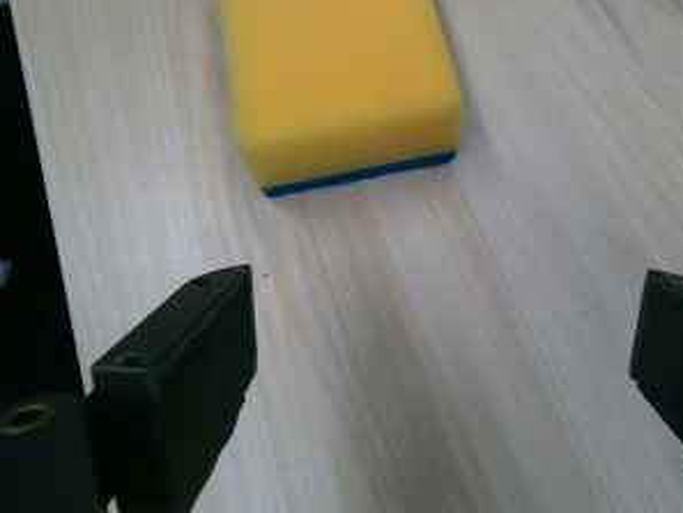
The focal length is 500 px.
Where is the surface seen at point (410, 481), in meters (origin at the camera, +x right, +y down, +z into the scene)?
(0.020, 0.066, 0.145)

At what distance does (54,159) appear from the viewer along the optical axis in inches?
7.66

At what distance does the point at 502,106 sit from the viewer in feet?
0.59

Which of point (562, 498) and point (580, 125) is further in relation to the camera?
point (580, 125)

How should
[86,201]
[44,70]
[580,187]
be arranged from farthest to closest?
[44,70]
[86,201]
[580,187]

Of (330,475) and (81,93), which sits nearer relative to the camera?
(330,475)

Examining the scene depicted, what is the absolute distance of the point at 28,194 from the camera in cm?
30.8

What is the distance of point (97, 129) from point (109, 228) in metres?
0.04

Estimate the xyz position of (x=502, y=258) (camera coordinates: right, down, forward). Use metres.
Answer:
(0.054, 0.001, 0.162)

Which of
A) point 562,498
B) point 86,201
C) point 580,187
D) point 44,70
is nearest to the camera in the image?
point 562,498

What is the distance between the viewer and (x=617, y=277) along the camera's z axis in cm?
15.5

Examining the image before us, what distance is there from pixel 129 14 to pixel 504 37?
6.00 inches

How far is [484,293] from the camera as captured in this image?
16.0 cm

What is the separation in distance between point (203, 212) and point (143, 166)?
3.0 centimetres

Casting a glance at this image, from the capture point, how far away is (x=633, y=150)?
0.17 m

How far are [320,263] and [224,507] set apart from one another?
7.9 centimetres

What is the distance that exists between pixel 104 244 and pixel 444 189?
0.12m

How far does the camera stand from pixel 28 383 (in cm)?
28.2

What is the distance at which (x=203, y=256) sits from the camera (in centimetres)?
17.6

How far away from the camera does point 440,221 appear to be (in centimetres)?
16.9

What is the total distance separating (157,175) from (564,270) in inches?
5.77

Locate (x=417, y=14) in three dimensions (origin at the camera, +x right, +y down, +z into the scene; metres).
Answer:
(0.024, -0.076, 0.155)

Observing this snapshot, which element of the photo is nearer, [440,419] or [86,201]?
[440,419]
